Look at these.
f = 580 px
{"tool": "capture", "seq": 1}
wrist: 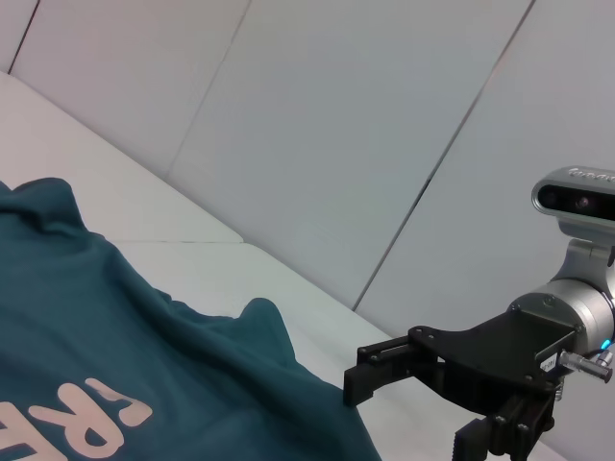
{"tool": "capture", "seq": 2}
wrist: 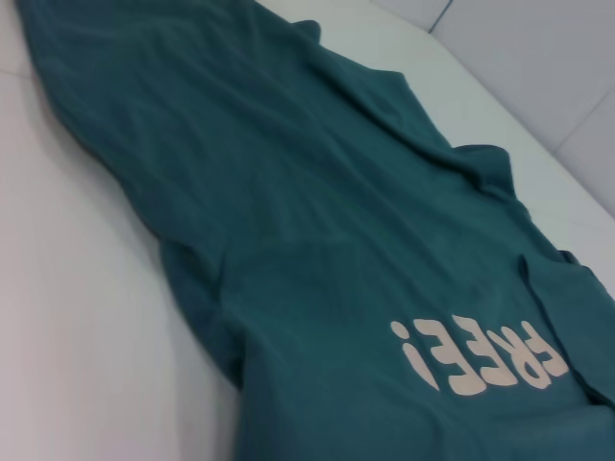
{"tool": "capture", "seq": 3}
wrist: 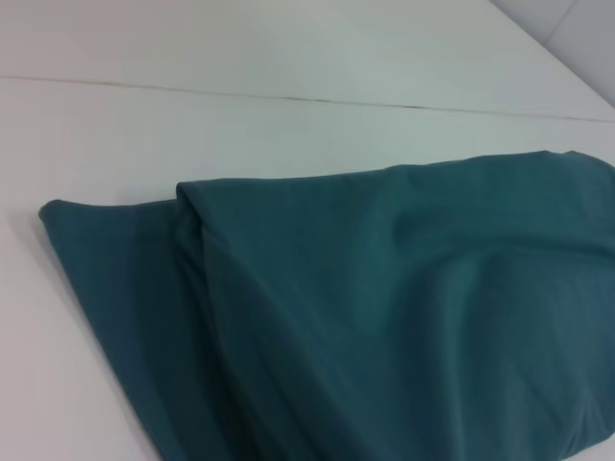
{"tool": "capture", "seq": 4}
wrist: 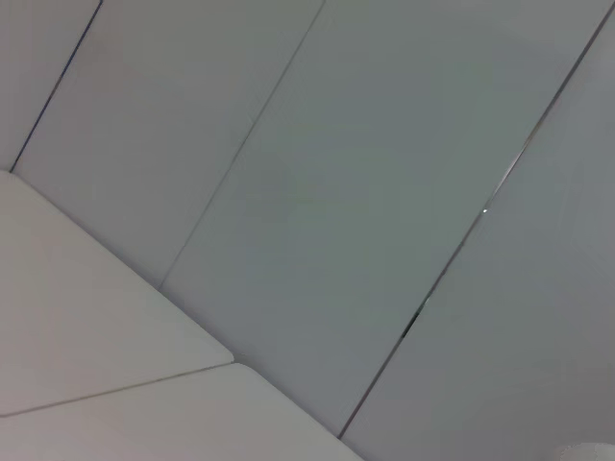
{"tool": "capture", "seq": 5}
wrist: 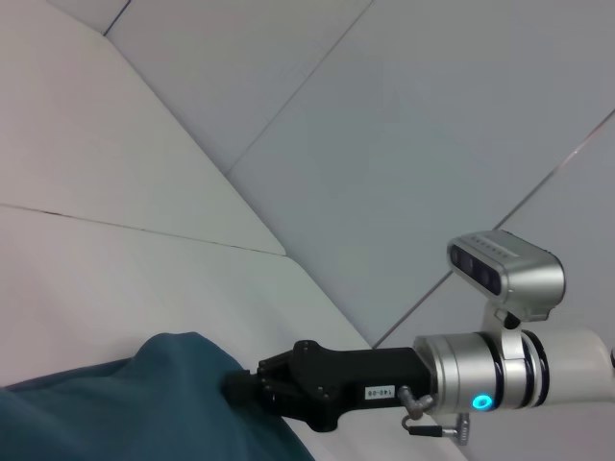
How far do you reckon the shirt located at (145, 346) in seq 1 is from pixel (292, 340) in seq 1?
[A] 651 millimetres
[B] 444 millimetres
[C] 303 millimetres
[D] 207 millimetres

D

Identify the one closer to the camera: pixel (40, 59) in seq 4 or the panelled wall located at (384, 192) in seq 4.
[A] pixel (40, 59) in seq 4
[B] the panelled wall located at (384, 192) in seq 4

B

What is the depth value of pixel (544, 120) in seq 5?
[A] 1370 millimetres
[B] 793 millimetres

B

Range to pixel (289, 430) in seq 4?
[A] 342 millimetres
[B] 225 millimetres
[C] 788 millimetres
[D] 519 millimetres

C

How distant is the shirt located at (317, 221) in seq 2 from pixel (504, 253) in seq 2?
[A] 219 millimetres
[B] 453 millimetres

A

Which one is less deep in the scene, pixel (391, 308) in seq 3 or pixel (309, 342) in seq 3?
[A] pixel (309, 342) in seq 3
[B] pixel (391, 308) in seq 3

A

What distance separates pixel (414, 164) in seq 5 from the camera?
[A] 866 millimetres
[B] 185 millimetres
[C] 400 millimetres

A

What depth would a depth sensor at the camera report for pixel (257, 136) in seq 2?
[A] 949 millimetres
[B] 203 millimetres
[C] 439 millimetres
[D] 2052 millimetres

C

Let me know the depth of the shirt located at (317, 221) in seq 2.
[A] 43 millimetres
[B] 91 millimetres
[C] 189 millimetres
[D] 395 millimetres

D

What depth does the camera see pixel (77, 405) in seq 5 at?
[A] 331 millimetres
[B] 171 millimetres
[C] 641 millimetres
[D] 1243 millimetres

A

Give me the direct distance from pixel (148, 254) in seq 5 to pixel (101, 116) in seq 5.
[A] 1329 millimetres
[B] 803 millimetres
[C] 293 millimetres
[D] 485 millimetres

C

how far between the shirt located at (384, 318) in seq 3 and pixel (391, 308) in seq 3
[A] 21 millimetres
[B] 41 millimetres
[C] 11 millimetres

C

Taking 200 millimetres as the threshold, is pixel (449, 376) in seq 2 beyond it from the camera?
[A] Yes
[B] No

A

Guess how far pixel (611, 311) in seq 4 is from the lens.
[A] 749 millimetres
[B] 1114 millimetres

A

